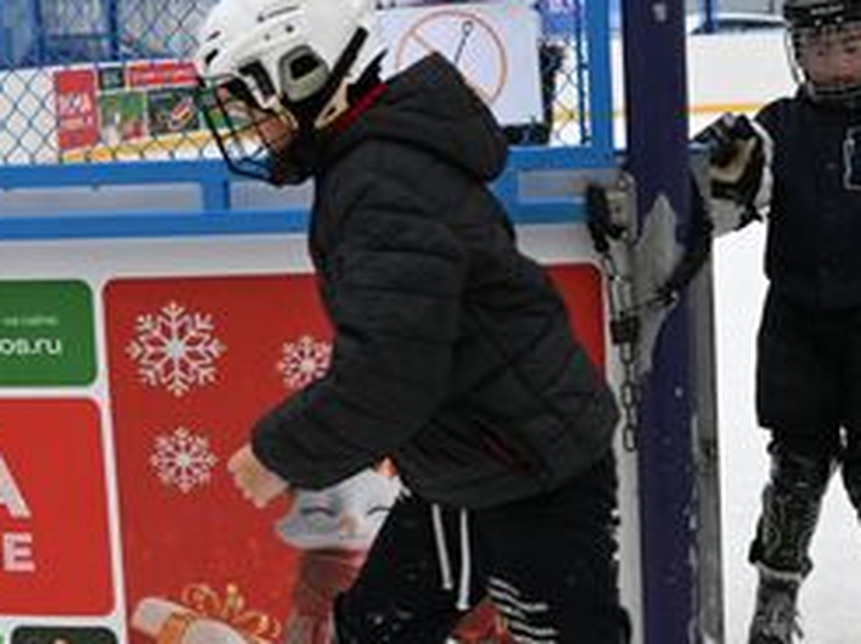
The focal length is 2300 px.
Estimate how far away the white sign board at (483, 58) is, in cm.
427.3
